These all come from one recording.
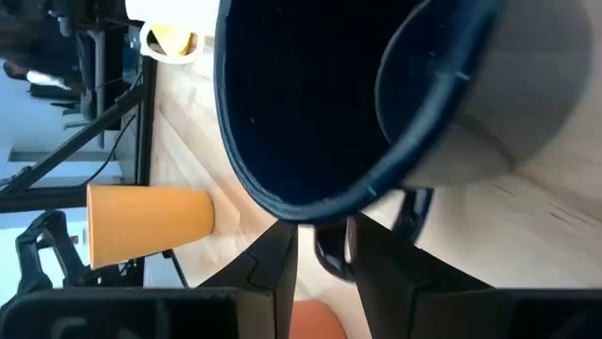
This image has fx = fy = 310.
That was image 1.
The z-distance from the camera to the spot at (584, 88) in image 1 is 0.101 meters.
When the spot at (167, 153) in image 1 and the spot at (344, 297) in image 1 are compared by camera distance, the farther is the spot at (167, 153) in image 1.
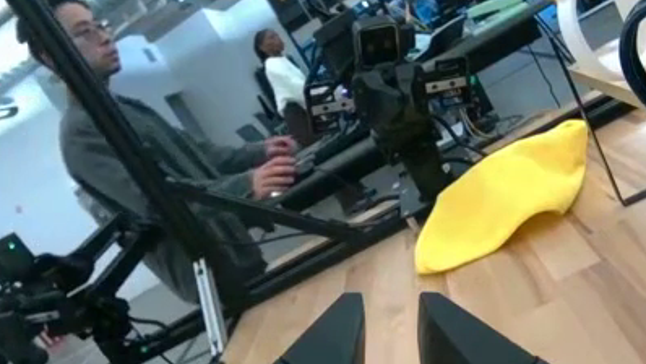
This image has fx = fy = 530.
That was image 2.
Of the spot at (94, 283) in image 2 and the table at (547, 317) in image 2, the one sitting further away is the spot at (94, 283) in image 2.
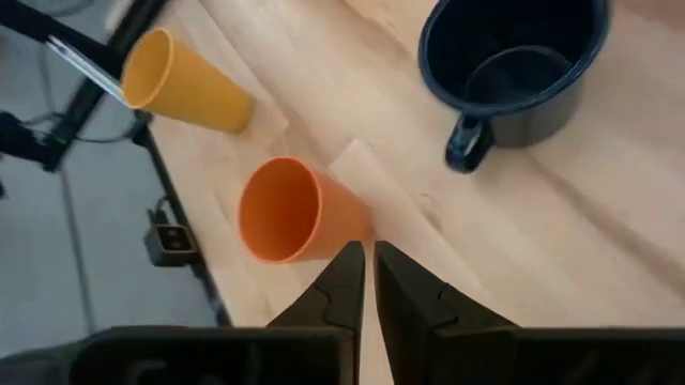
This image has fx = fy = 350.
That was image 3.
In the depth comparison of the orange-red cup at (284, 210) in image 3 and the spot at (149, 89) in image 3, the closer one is the orange-red cup at (284, 210) in image 3.
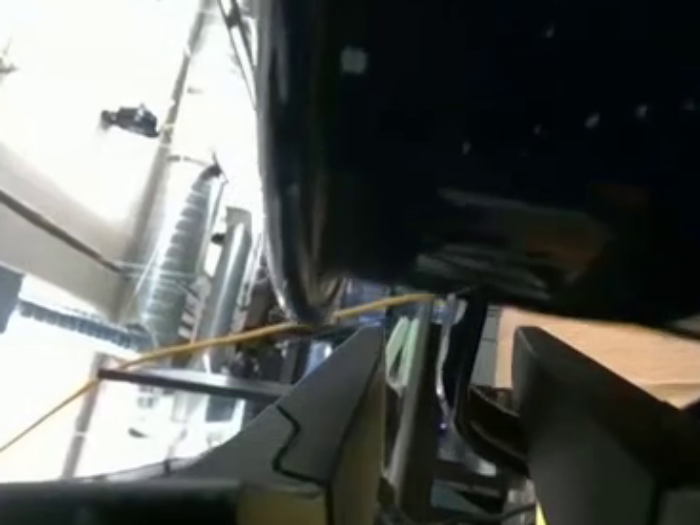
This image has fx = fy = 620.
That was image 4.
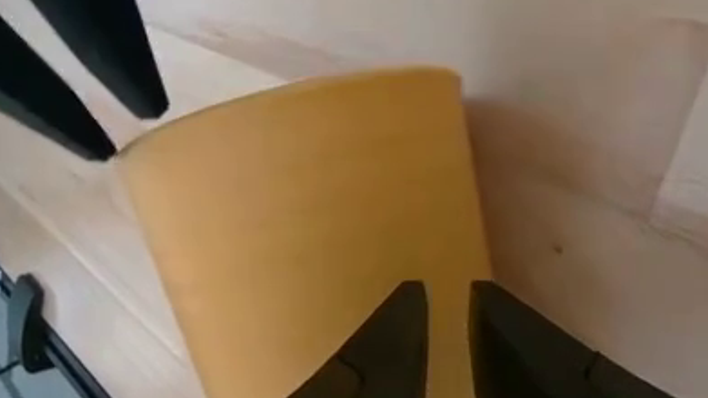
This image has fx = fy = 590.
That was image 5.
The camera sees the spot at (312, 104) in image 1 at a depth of 0.124 meters.
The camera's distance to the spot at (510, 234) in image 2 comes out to 0.535 meters.
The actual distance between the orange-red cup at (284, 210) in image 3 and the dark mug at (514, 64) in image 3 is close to 0.224 meters.
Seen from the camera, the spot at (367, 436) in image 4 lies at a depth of 0.081 meters.
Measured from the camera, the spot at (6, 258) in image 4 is 3.041 meters away.
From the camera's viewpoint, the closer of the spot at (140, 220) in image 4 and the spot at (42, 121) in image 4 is the spot at (42, 121) in image 4.
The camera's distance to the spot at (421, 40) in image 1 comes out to 0.127 meters.
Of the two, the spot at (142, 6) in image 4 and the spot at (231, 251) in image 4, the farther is the spot at (231, 251) in image 4.
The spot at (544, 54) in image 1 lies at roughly 0.106 meters from the camera.
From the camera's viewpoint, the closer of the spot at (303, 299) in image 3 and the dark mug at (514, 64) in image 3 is the spot at (303, 299) in image 3.
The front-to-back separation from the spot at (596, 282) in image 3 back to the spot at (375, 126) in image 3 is 0.111 meters.
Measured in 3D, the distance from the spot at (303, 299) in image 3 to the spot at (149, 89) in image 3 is 0.392 meters.
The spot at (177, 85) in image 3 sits 0.341 meters from the camera.
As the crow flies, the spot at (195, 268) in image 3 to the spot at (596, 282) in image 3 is 0.411 meters.
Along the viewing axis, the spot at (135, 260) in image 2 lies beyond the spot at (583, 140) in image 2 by 0.287 meters.
